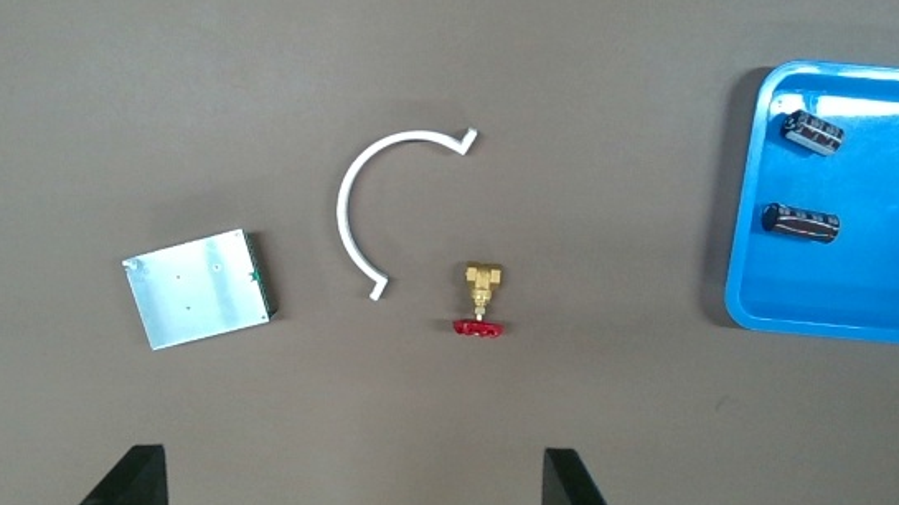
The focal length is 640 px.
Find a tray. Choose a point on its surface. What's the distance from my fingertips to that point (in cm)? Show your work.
Where the fingertips would meet: pixel (354, 483), depth ~ 16.4 cm
Tray: pixel (848, 287), depth ~ 65.3 cm
Ahead = object depth - fingertip depth = 65.3 - 16.4 = 48.9 cm
Right of the fingertips ~ 47.8 cm
Down from the fingertips ~ -1.4 cm
Straight-line distance = sqrt(ahead**2 + right**2 + down**2) = sqrt(48.9**2 + 47.8**2 + (-1.4)**2) = 68.4 cm
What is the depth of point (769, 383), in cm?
67.6
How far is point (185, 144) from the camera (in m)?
0.664
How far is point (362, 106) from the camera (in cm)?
65.1
